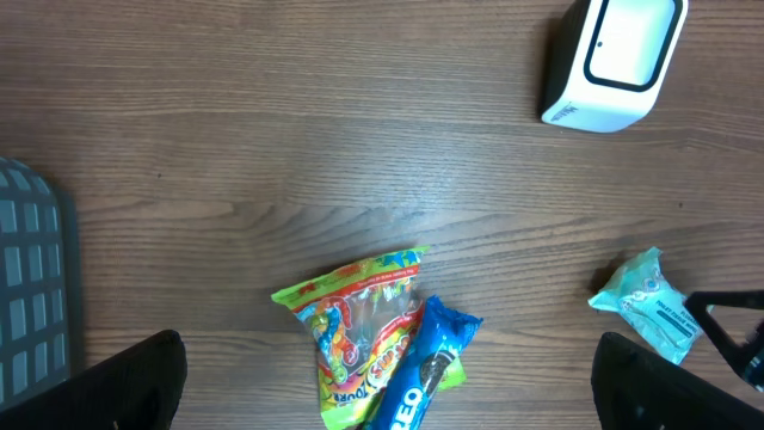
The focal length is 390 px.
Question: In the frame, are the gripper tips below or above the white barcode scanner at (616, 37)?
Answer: Below

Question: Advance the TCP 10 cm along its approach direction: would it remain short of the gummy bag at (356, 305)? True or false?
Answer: True

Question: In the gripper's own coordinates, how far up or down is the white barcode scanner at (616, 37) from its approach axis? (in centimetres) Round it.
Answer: Up by 6 cm

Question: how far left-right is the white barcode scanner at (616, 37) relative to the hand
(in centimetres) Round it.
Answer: Right by 21 cm

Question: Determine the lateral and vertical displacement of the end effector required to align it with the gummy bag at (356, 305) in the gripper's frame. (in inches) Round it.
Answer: Left by 1 in, then down by 6 in

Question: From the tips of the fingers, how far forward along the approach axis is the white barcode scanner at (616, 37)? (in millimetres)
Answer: Roughly 304 mm

